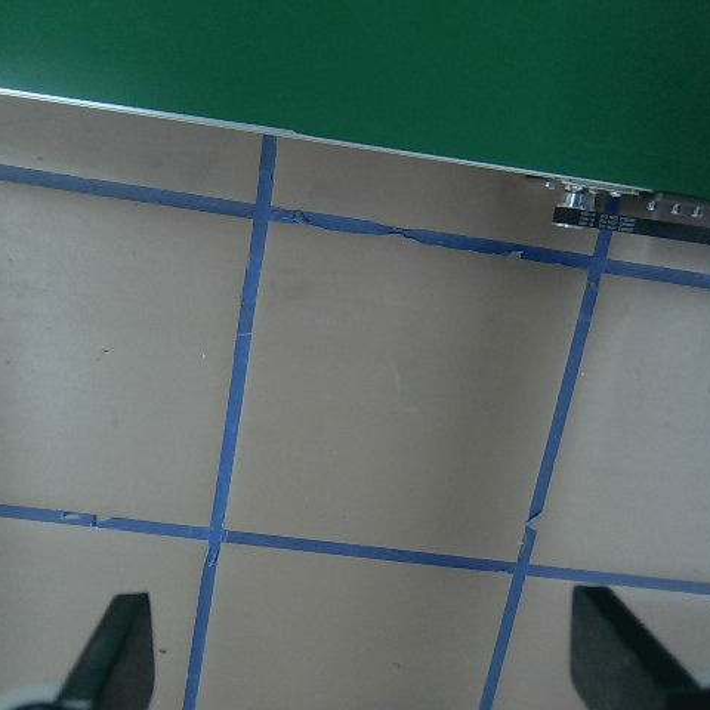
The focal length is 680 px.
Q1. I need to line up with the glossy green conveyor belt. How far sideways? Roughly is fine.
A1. 7 inches to the right

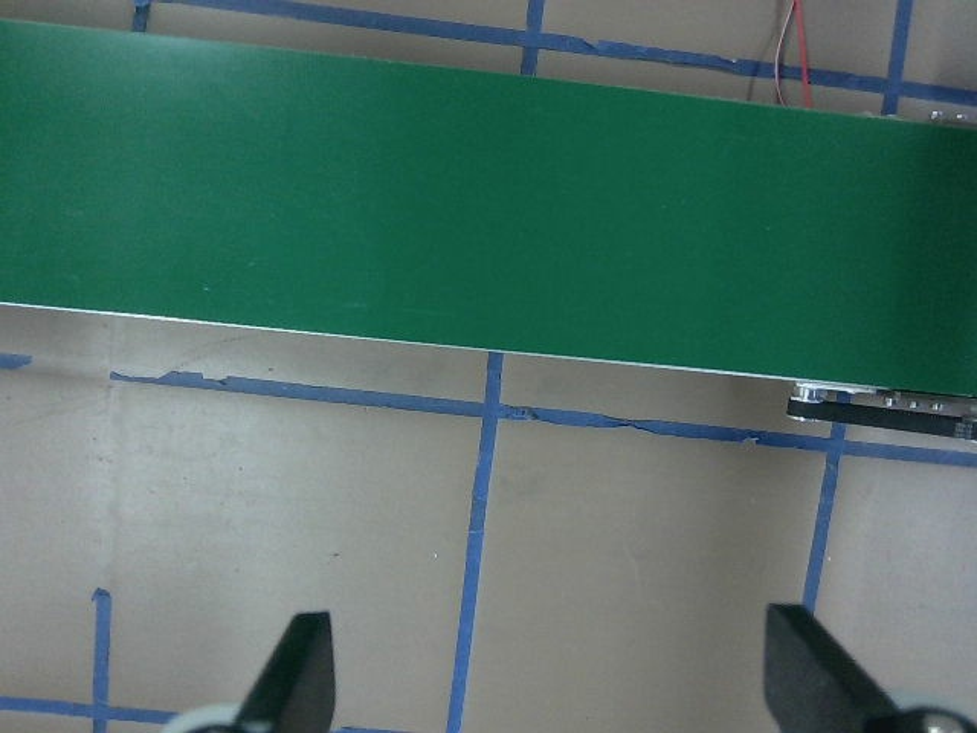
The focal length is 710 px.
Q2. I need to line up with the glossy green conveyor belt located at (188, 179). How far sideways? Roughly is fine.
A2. 7 inches to the left

